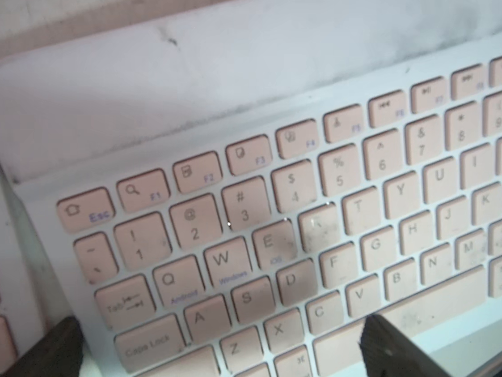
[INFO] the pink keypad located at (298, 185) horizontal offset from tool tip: 26 mm to the right
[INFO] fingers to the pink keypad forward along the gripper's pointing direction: 25 mm
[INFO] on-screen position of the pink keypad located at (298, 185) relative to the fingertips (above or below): above
